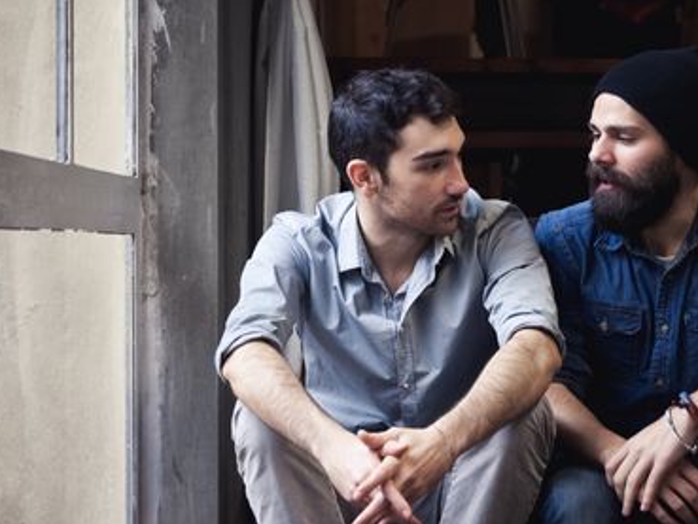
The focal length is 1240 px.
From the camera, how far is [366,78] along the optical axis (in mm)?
2380

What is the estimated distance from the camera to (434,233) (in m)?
2.28

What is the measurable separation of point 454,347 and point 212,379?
0.53 meters

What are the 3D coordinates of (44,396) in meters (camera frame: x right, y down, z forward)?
(-0.47, 0.21, 1.94)

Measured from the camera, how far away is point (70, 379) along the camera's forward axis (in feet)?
6.79

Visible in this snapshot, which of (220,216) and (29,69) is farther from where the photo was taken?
(220,216)

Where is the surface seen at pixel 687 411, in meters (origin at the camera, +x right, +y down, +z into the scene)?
(0.55, 0.24, 2.01)

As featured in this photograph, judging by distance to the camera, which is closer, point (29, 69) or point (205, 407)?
point (29, 69)

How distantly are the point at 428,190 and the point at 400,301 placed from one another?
21 centimetres

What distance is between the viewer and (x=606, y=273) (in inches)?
89.9

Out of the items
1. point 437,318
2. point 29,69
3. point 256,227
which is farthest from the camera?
point 256,227

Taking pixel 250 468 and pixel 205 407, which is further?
pixel 205 407

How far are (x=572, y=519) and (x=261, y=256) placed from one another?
2.34 ft

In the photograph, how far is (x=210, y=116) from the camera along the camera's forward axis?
243cm

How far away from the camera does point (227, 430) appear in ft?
8.48

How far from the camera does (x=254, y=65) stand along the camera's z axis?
9.22 ft

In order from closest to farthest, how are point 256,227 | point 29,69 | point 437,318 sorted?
point 29,69 → point 437,318 → point 256,227

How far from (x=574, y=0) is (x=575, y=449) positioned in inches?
139

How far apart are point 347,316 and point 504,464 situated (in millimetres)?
442

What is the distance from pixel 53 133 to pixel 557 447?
1018 mm

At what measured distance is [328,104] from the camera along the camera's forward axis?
2.73 m

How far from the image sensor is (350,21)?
4.39 m

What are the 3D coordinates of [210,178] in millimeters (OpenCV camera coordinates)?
(-268, -162, 2422)
